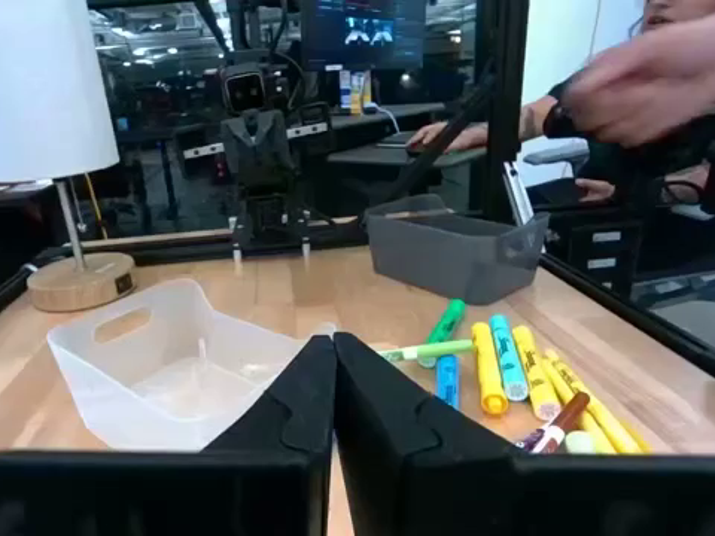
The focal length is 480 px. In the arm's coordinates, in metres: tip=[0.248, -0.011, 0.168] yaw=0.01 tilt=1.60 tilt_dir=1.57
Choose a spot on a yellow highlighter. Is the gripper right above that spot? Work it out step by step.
Yellow highlighter: pixel (621, 439)
Spot straight below the gripper: below the image
Gap right in the image ≈ 0.201 m
Gap up in the image ≈ 0.168 m
Image right, in the arm's axes = (cos(yaw), sin(yaw)) = (cos(0.01), sin(0.01)) = (1.000, 0.010)
Image up, in the arm's axes = (-sin(yaw), cos(yaw)) = (-0.010, 1.000)
Move = gap right × image right + gap up × image up = 0.201 × (1.000, 0.010) + 0.168 × (-0.010, 1.000) = (0.199, 0.170) m
Target = tip + move = (0.248, -0.011) + (0.199, 0.170) = (0.447, 0.159) m
Length of the move = √(0.199² + 0.170²) = 0.262 m
Lined up (within 0.02 m)? 0.262 ≥ 0.02, so no
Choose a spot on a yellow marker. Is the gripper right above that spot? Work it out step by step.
Yellow marker: pixel (545, 404)
Spot straight below the gripper: below the image
Gap right in the image ≈ 0.173 m
Gap up in the image ≈ 0.214 m
Image right, in the arm's axes = (cos(yaw), sin(yaw)) = (cos(0.01), sin(0.01)) = (1.000, 0.010)
Image up, in the arm's axes = (-sin(yaw), cos(yaw)) = (-0.010, 1.000)
Move = gap right × image right + gap up × image up = 0.173 × (1.000, 0.010) + 0.214 × (-0.010, 1.000) = (0.171, 0.216) m
Target = tip + move = (0.248, -0.011) + (0.171, 0.216) = (0.419, 0.205) m
Length of the move = √(0.171² + 0.216²) = 0.275 m
Lined up (within 0.02 m)? 0.275 ≥ 0.02, so no
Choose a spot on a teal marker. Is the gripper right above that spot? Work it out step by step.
Teal marker: pixel (510, 362)
Spot straight below the gripper: below the image
Gap right in the image ≈ 0.166 m
Gap up in the image ≈ 0.261 m
Image right, in the arm's axes = (cos(yaw), sin(yaw)) = (cos(0.01), sin(0.01)) = (1.000, 0.010)
Image up, in the arm's axes = (-sin(yaw), cos(yaw)) = (-0.010, 1.000)
Move = gap right × image right + gap up × image up = 0.166 × (1.000, 0.010) + 0.261 × (-0.010, 1.000) = (0.163, 0.263) m
Target = tip + move = (0.248, -0.011) + (0.163, 0.263) = (0.411, 0.252) m
Length of the move = √(0.163² + 0.263²) = 0.309 m
Lined up (within 0.02 m)? 0.309 ≥ 0.02, so no
